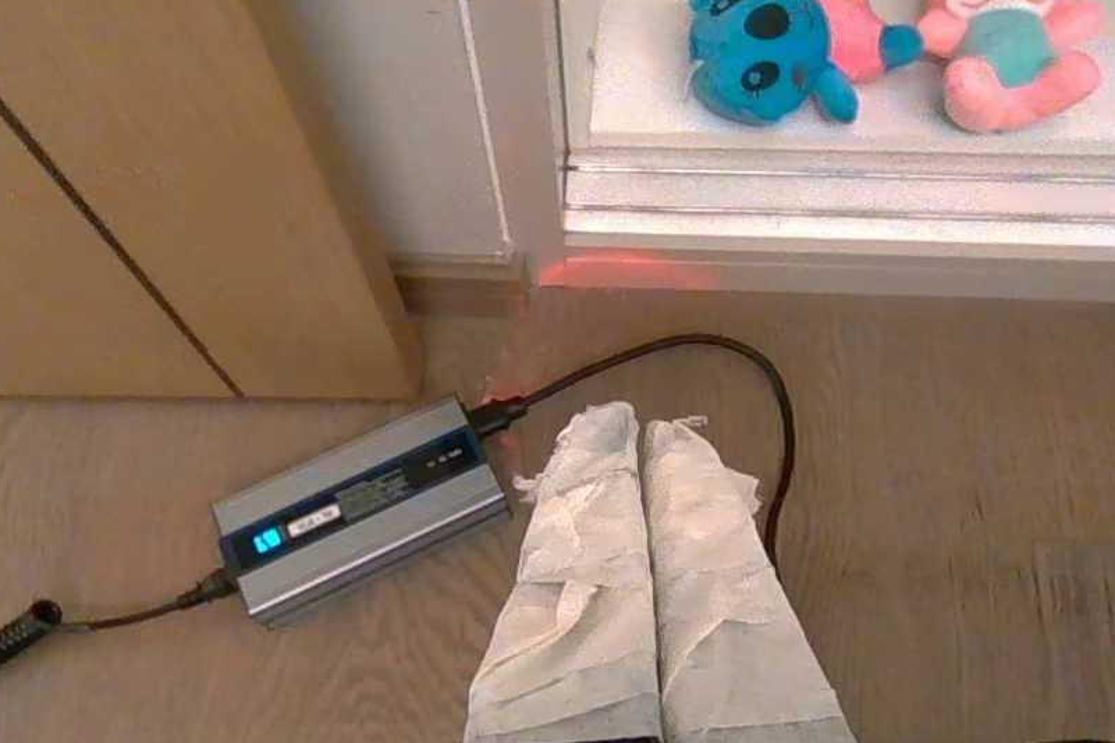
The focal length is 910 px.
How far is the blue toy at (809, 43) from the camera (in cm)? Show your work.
Real size ≈ 20.0 cm
Edges: (689, 46), (922, 42)
Apparent size = √((922 - 689)² + (46 - 42)²) = 233 px
Depth = focal length × real size / apparent size = 910 × 20.0 / 233 = 78.1 cm
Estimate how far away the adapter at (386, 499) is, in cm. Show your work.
Real size ≈ 22.5 cm
Edges: (232, 572), (484, 453)
Apparent size = √((484 - 232)² + (572 - 453)²) = 279 px
Depth = focal length × real size / apparent size = 910 × 22.5 / 279 = 73.4 cm
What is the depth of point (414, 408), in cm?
83.8
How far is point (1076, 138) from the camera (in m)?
0.800
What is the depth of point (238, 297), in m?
0.672
